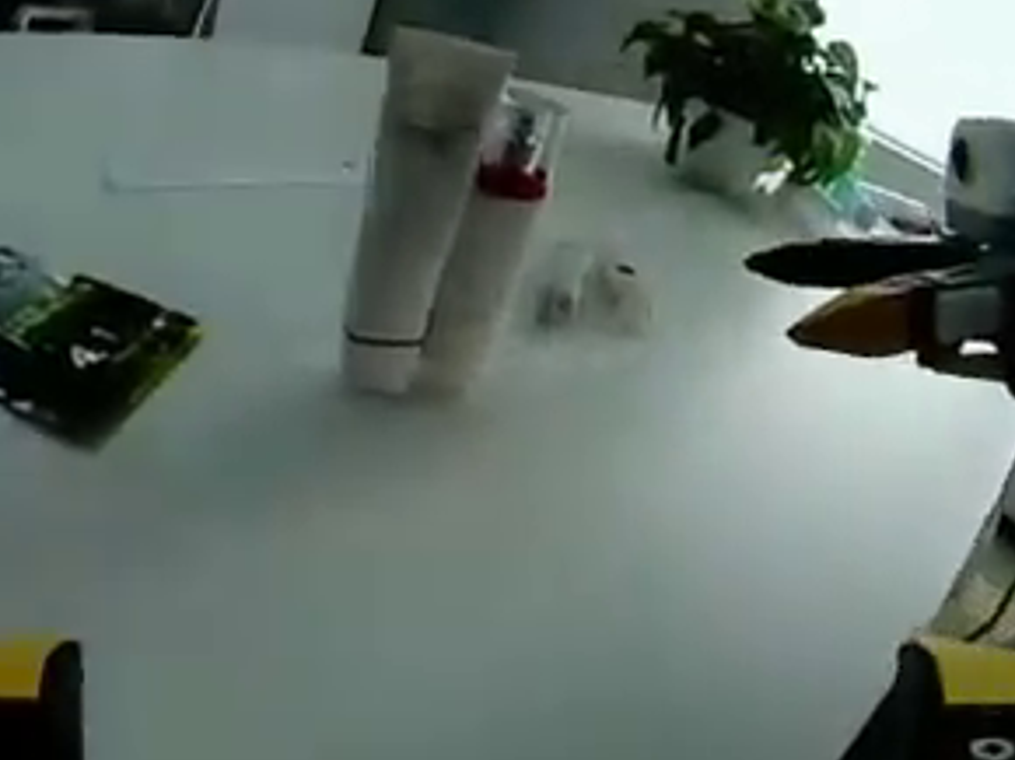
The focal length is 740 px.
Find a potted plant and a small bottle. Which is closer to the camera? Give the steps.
Potted plant: pixel (768, 92), depth ≈ 101.3 cm
Small bottle: pixel (477, 281), depth ≈ 37.5 cm
Compare the depths: 37.5 < 101.3
Closer: small bottle
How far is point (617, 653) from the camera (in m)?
0.278
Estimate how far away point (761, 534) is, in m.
0.375
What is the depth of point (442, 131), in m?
0.326
